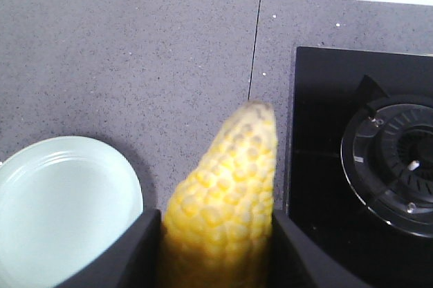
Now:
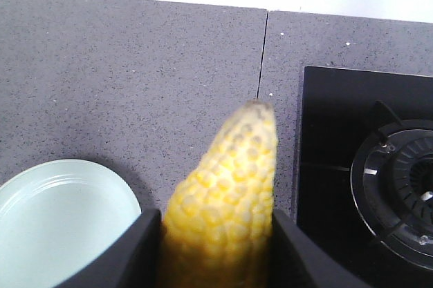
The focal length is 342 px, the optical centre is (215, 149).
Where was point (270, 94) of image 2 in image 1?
[263, 74]
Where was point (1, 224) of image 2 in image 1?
[4, 198]
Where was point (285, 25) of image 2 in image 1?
[277, 8]
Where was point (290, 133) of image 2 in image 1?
[282, 110]
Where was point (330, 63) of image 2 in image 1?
[321, 43]
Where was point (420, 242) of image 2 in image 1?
[408, 210]
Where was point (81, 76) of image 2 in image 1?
[80, 59]
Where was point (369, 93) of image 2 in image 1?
[359, 71]
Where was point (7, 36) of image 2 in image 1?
[6, 22]
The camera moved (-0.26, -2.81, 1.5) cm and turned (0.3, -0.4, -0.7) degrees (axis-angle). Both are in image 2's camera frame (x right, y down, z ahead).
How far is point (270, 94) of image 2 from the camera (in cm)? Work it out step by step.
In image 1: (263, 74)
Lens distortion: small
Corrected for the turn = (263, 74) rotated by (-0.3, 0.4, 0.7) degrees = (266, 76)
Parallax in y = 76 - 94 = -18 px
Pixels from centre = 76 - 149 = -73 px
Depth = (focal length × move down - pixels from centre × move ahead) / parallax = (342 × (-2.81) - (-73) × 1.5) / (-18) = (-961.02 - (-109.5)) / (-18) = -851.52 / (-18) = 47.3 cm
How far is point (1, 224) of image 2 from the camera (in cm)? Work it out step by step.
In image 1: (4, 198)
Lens distortion: small
Corrected for the turn = (4, 198) rotated by (-0.3, 0.4, 0.7) degrees = (7, 197)
Parallax in y = 197 - 224 = -27 px
Pixels from centre = 197 - 149 = 48 px
Depth = (focal length × move down - pixels from centre × move ahead) / parallax = (342 × (-2.81) - 48 × 1.5) / (-27) = (-961.02 - 72) / (-27) = -1033.02 / (-27) = 38.3 cm
